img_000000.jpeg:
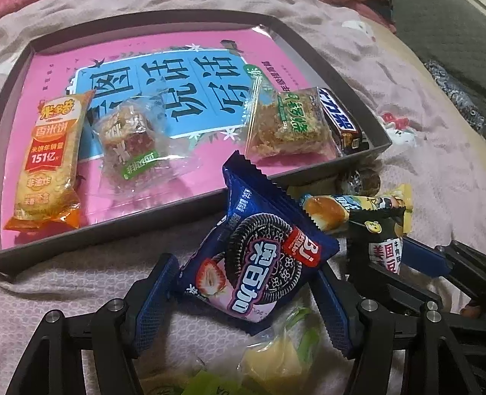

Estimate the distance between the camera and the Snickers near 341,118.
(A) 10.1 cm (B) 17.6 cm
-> B
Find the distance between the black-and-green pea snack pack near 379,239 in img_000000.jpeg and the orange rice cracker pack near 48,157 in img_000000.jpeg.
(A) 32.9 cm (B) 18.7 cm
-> B
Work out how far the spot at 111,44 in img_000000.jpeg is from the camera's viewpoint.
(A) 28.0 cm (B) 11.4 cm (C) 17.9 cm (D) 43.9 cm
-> C
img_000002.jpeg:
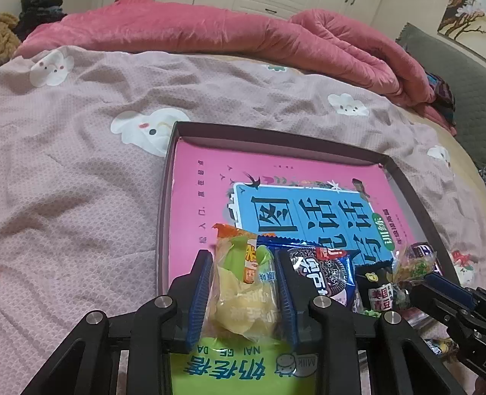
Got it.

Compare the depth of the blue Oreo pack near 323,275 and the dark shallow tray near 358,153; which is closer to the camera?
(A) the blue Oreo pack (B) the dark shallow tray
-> A
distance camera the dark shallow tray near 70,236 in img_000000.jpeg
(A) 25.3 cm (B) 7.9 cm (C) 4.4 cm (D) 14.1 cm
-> B
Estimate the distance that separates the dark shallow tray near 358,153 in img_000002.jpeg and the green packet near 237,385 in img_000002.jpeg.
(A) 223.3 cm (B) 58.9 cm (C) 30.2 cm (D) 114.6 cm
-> C
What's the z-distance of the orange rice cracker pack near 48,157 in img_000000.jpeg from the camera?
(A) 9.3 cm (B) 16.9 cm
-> A
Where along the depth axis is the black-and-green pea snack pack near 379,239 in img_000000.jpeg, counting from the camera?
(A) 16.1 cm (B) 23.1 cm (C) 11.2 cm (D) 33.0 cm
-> C
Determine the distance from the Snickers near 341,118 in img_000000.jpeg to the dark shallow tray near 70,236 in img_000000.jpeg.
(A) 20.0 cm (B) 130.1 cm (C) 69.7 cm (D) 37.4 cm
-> A
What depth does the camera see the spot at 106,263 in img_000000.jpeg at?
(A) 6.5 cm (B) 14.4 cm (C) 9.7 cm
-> C
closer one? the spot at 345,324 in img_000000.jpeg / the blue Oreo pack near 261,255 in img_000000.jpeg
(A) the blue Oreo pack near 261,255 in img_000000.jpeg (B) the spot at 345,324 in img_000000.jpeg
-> B
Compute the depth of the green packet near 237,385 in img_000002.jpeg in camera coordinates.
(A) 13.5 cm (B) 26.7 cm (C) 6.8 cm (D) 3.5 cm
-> C
